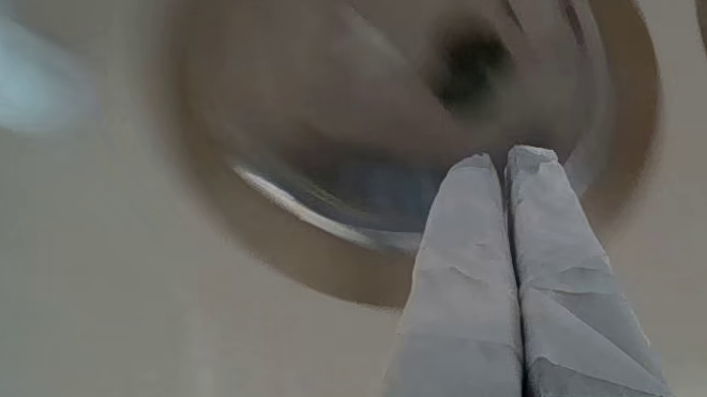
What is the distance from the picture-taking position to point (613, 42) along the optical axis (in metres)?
0.44

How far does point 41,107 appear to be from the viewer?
0.40 m

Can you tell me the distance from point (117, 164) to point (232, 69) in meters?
0.09

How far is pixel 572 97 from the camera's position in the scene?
0.42 meters

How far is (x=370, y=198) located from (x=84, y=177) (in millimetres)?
152

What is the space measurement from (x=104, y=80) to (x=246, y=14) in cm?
9.1

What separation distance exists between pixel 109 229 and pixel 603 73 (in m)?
0.30

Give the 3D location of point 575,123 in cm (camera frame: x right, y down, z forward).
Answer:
(13.6, -4.6, 41.1)

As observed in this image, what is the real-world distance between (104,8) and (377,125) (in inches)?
6.86

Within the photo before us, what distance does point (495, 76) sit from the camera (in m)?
0.43

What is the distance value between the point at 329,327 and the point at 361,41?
7.13 inches

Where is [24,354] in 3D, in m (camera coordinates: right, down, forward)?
(-0.156, 0.075, 0.353)

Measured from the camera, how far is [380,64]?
0.43 m

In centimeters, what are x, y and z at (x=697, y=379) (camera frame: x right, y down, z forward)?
(18.6, 9.8, 35.3)

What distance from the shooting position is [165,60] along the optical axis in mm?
419

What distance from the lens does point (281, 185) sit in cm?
39.0

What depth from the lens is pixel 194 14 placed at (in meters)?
0.43

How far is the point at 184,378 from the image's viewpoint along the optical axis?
35.1cm
